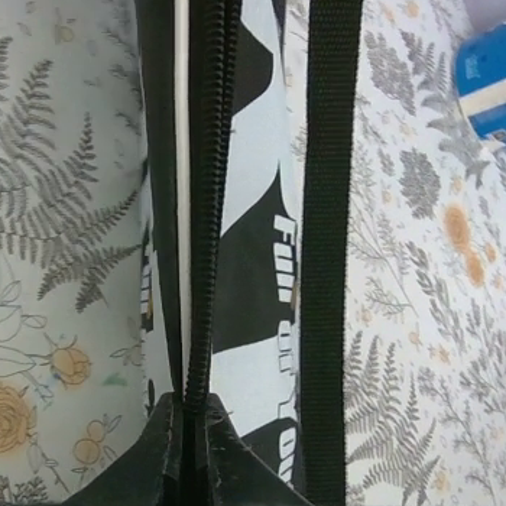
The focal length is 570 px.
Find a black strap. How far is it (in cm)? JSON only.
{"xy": [334, 5], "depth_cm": 17.7}
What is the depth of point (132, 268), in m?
0.279
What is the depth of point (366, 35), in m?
0.435
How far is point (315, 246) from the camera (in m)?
0.197
